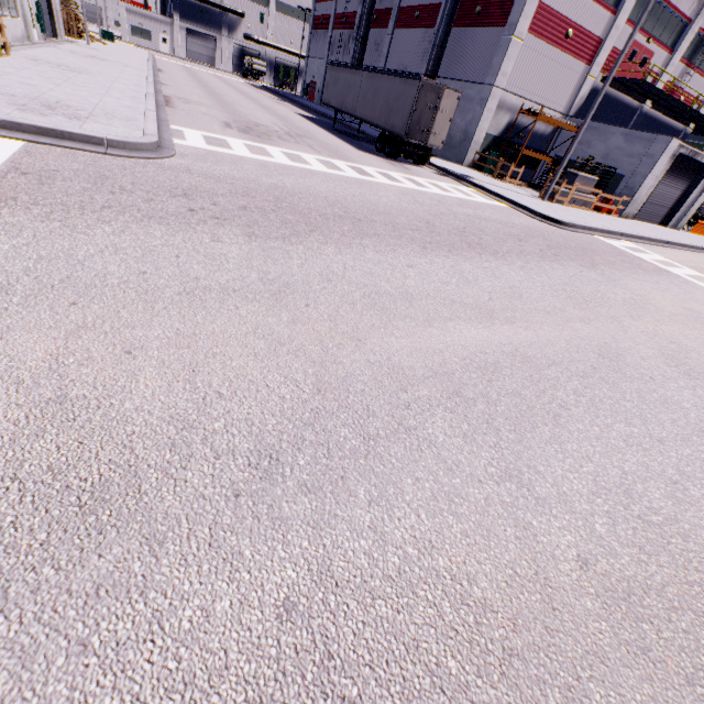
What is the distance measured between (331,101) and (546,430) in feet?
105

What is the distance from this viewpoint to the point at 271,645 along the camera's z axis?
1.86 meters

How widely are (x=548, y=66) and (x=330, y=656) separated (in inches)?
1318

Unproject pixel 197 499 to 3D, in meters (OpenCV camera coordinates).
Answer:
(-1.04, 0.99, 2.36)

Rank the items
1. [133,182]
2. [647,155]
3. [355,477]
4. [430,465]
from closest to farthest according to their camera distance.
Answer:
[355,477] < [430,465] < [133,182] < [647,155]

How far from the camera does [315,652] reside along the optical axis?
6.17 feet

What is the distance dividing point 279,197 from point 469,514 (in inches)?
321

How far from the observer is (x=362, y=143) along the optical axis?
23812 mm

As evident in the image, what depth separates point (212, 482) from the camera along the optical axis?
2486 mm

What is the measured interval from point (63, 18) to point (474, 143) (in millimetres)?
37538

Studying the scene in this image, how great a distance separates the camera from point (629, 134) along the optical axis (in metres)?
23.5

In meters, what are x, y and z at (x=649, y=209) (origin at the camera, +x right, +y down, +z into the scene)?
(21.79, -10.43, 25.78)

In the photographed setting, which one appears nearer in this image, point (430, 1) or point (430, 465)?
point (430, 465)

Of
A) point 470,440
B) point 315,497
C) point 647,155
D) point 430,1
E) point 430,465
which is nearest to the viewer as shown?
point 315,497

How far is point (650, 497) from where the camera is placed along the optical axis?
3.46 m

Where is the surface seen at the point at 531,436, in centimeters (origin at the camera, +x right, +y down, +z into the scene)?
(192, 90, 376)

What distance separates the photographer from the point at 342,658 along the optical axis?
6.20ft

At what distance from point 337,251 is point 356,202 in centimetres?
418

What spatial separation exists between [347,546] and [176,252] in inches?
180

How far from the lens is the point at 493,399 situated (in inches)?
162

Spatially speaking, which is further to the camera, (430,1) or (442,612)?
(430,1)

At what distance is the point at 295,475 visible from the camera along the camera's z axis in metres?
2.69

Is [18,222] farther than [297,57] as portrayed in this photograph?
No
